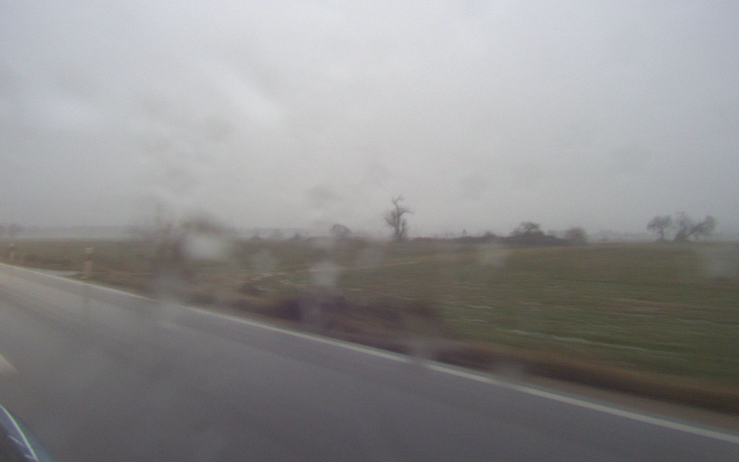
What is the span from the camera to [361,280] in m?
23.3

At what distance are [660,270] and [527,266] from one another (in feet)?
30.2

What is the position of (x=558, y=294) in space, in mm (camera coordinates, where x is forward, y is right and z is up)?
(18699, 8194, -2673)

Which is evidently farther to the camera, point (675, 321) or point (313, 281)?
point (313, 281)

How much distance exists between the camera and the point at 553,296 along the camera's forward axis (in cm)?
1725

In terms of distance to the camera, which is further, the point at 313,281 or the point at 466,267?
the point at 466,267

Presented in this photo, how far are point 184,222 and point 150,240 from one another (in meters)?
1.76

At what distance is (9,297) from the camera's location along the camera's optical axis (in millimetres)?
9796

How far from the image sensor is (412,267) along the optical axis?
1330 inches

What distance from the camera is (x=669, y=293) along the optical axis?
61.3 feet

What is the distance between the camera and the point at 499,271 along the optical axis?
2966cm

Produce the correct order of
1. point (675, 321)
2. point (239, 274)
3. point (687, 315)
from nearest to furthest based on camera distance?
point (675, 321) → point (687, 315) → point (239, 274)

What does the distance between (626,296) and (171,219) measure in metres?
21.0

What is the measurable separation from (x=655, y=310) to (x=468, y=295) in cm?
649

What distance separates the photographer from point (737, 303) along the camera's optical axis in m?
16.1

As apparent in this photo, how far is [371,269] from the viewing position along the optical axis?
30.3 meters

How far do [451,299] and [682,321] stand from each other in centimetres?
734

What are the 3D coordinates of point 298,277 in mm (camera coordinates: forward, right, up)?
(23773, -4090, -2598)

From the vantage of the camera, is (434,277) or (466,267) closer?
(434,277)

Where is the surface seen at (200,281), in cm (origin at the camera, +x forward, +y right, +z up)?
(2057, -844, -246)

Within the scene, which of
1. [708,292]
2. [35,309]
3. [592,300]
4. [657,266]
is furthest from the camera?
[657,266]

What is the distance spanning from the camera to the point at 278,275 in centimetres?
2605

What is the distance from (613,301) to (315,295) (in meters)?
11.6
